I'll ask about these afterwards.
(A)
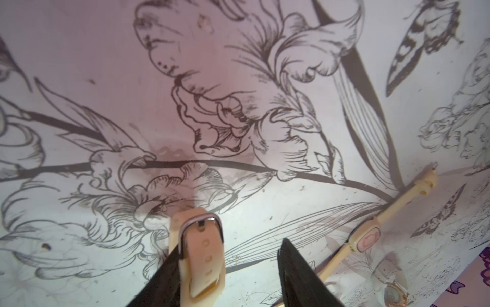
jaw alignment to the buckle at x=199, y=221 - Left by 0.019 metres and up by 0.019 metres
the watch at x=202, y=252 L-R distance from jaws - Left by 0.017 metres
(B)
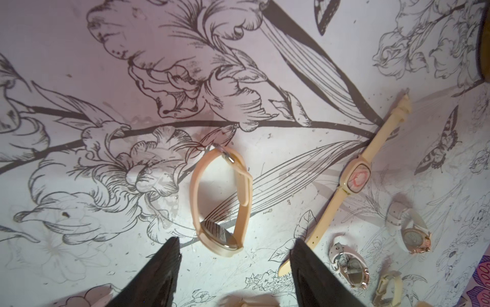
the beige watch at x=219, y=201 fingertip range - 0.051 metres
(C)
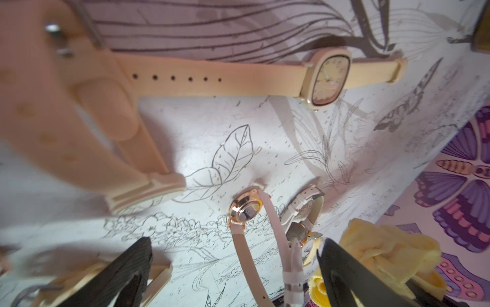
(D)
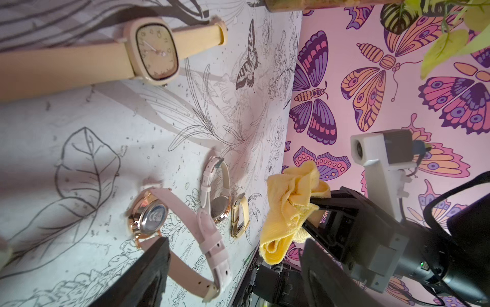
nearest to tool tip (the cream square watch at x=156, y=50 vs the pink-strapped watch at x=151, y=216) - The pink-strapped watch
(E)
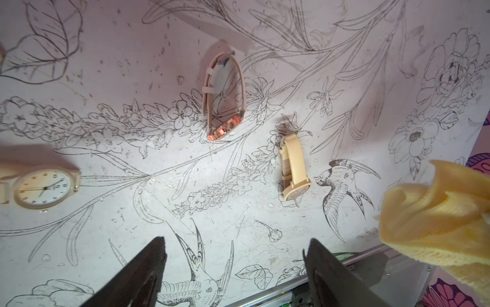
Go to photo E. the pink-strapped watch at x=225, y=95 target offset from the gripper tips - Left by 0.010 metres, up by 0.059 metres and forward by 0.098 metres
